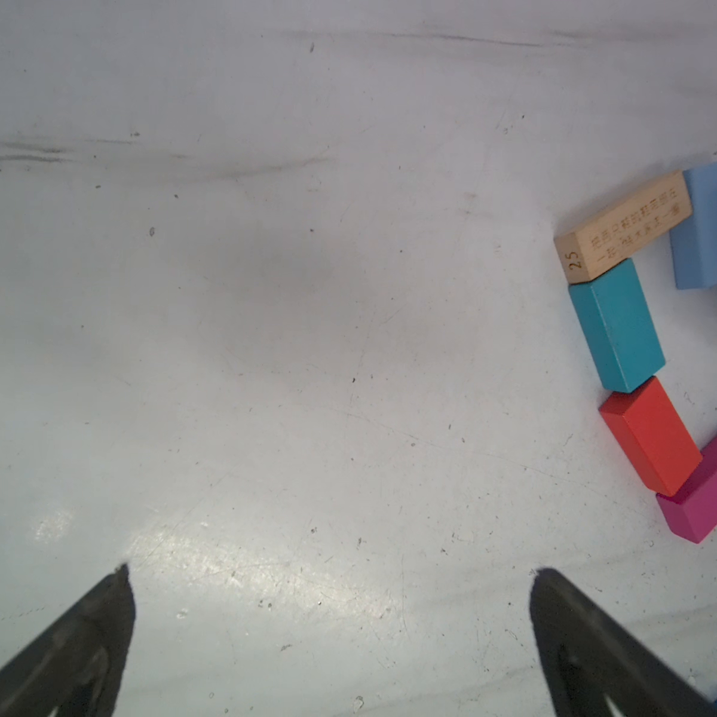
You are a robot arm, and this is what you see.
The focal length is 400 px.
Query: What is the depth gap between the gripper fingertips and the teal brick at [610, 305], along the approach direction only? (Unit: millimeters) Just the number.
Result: 129
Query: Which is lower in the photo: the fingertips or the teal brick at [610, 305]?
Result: the fingertips
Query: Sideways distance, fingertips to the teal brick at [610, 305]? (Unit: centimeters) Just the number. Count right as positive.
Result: 14.9
